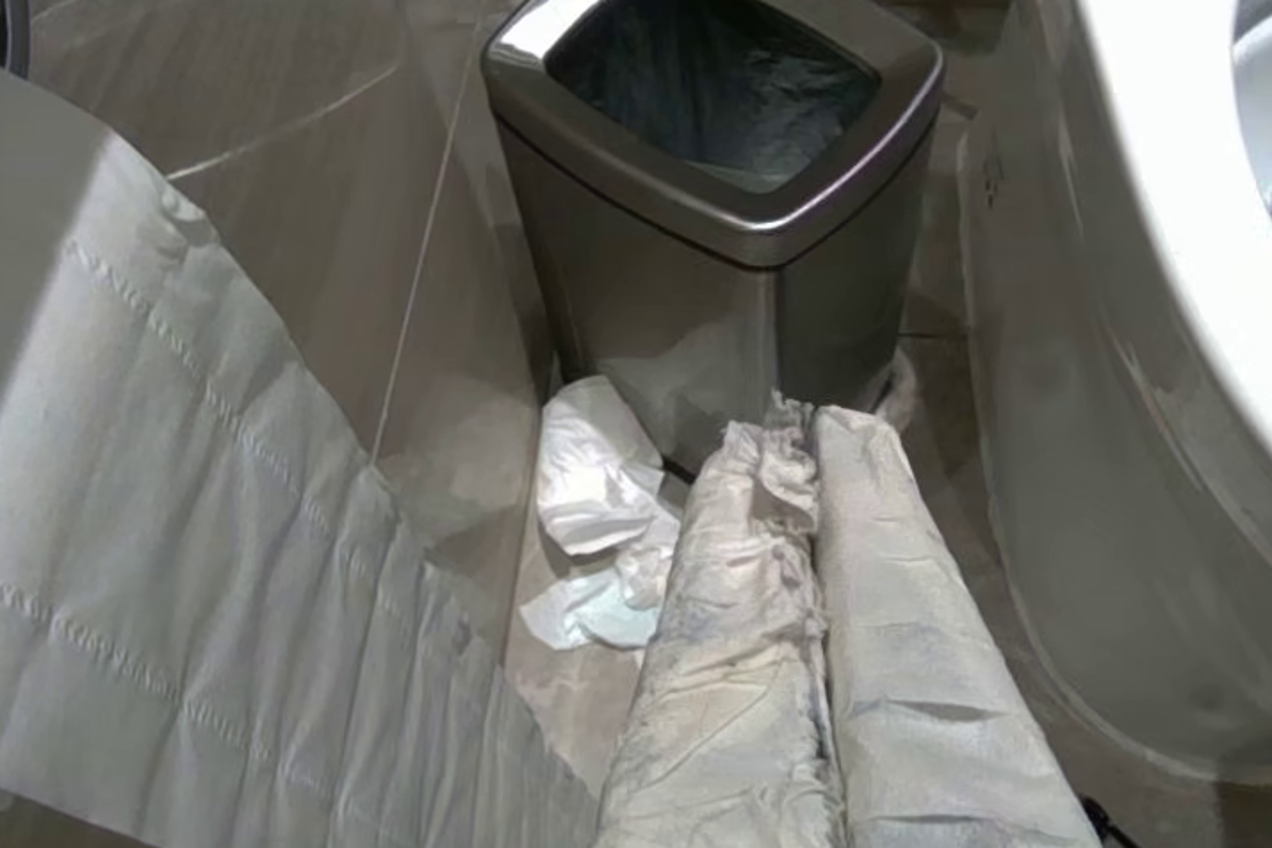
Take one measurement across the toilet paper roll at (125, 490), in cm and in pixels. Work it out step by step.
Actual span ~ 10.1 cm
Edge pixels: (32, 800), (208, 220)
Apparent span = sqrt((208 - 32)**2 + (800 - 220)**2) = 606 px
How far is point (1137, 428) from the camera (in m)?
0.44
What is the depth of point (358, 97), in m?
0.52
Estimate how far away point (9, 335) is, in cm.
16.6
